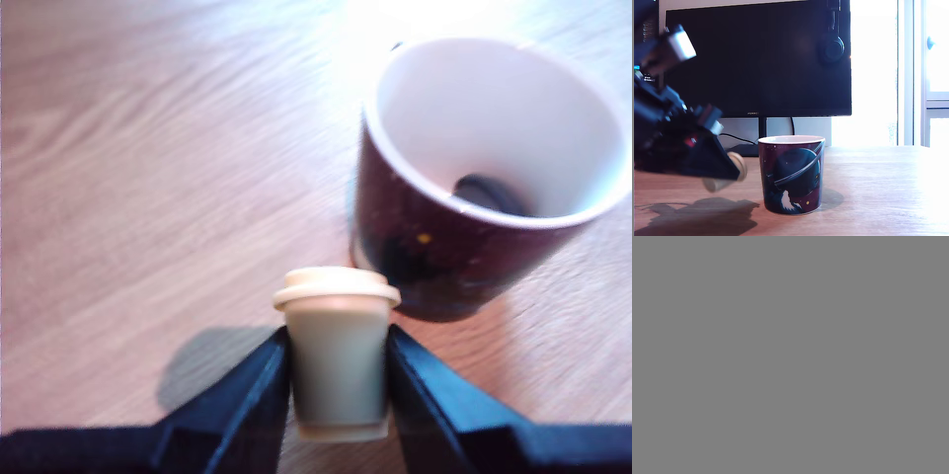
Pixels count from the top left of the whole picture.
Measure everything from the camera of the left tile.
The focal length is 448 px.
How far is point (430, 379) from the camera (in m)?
0.096
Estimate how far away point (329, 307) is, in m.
0.111
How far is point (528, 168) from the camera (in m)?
0.172
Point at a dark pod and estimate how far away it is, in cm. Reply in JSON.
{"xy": [490, 192], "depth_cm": 17.2}
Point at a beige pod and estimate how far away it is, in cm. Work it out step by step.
Location: (338, 356)
Opposite edges: (336, 267), (336, 441)
Apparent size = 441 - 267 = 174 px
Actual size ≈ 4.3 cm
Distance from the camera = focal length * actual size / apparent size = 448 * 4.3 / 174 = 11.1 cm
